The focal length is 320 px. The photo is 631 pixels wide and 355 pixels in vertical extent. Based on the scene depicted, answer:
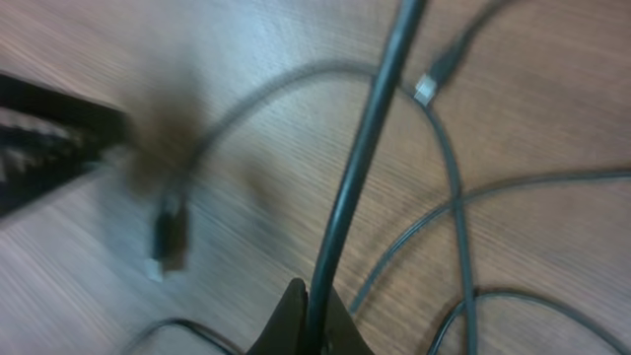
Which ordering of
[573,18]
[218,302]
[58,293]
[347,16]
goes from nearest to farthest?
[573,18]
[347,16]
[218,302]
[58,293]

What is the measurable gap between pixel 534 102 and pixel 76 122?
18.4 centimetres

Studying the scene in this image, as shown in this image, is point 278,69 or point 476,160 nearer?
point 476,160

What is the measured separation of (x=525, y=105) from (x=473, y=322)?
96 millimetres

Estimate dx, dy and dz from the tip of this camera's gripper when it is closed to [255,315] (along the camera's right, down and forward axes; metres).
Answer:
(-0.031, 0.041, 0.081)

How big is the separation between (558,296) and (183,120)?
0.204m

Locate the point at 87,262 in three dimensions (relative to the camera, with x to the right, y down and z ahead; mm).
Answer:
(-155, 59, 219)

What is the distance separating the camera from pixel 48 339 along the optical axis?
9.21 inches

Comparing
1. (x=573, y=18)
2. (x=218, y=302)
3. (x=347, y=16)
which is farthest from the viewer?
(x=218, y=302)

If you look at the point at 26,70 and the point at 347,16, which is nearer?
the point at 347,16

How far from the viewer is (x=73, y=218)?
0.729 feet

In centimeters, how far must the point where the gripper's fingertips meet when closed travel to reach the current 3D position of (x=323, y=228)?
6.8

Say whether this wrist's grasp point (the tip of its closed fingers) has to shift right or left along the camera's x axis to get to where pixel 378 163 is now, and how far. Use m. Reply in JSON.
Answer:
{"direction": "right", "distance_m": 0.032}

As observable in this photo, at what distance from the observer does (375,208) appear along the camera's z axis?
0.153 m

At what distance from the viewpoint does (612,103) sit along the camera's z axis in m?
0.122

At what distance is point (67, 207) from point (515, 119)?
0.278 metres

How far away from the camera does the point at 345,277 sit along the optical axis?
15.8 centimetres

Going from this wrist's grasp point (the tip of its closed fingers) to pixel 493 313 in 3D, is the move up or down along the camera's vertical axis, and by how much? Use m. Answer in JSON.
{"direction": "down", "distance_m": 0.024}

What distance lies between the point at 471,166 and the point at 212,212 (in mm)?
137

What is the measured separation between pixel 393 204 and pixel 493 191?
0.139 feet

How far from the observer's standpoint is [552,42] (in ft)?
0.421

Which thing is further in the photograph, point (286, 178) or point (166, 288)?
point (166, 288)

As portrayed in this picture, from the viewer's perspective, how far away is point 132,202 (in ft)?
0.669

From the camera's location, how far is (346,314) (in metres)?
0.069

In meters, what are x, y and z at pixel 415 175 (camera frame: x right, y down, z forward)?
(0.047, -0.001, 0.147)

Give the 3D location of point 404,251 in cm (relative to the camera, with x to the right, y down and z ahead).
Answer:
(4.3, 3.5, 14.9)

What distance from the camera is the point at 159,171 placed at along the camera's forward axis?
196mm
